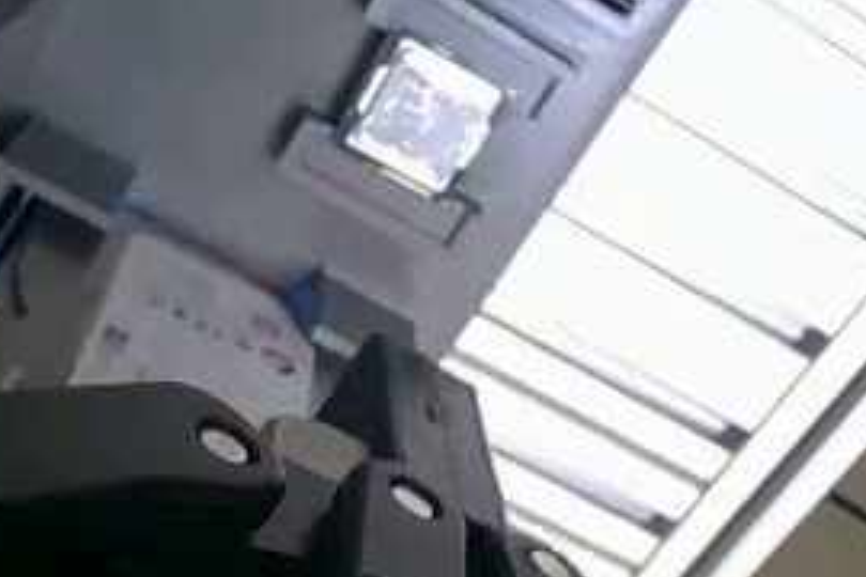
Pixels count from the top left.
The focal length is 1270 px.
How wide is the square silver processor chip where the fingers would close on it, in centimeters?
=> 3.5
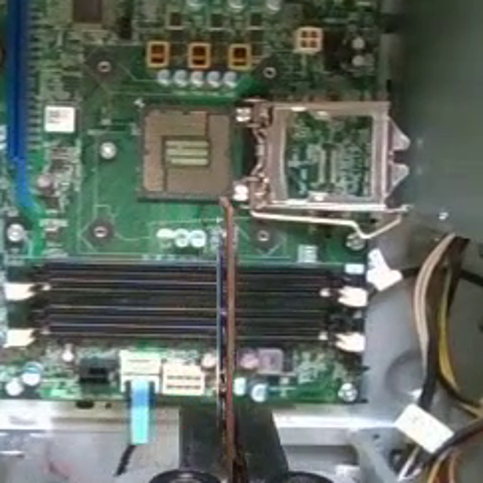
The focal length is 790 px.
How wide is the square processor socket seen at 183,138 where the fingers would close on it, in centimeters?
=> 4.0
